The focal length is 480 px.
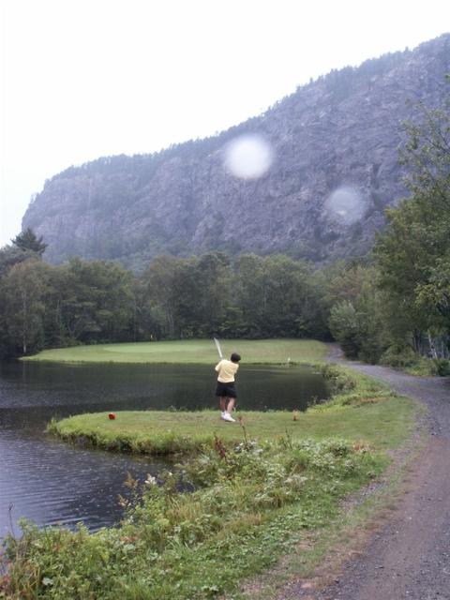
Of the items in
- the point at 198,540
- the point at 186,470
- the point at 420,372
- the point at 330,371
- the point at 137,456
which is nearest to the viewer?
the point at 198,540

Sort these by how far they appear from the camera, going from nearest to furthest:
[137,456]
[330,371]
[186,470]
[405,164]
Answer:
[186,470], [137,456], [405,164], [330,371]

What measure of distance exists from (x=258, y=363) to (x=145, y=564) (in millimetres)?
57810

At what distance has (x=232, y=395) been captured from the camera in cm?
1806

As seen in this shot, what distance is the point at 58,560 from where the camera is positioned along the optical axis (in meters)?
7.29

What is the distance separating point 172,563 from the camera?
685 centimetres

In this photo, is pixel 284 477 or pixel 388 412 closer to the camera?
pixel 284 477

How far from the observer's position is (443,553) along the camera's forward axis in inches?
260

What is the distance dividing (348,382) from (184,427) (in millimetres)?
19768

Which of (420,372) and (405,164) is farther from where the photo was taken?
(420,372)

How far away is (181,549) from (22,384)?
117 feet

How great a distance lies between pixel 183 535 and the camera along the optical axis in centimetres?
802

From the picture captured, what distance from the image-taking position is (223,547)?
23.8 ft

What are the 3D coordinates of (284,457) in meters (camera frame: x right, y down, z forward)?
(1.43, 3.79, 11.58)

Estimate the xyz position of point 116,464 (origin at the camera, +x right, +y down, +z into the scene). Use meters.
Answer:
(-3.54, 5.37, 15.78)

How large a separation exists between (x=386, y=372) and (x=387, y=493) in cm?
3425

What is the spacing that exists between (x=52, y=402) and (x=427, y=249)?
24.6 meters

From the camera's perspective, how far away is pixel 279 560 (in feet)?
21.8

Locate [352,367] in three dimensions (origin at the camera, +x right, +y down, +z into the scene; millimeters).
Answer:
(13000, 6860, 49438)

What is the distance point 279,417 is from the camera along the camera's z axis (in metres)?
19.6

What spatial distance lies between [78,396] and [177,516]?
2511cm

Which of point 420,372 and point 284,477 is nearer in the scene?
point 284,477

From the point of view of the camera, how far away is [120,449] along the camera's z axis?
17766 millimetres
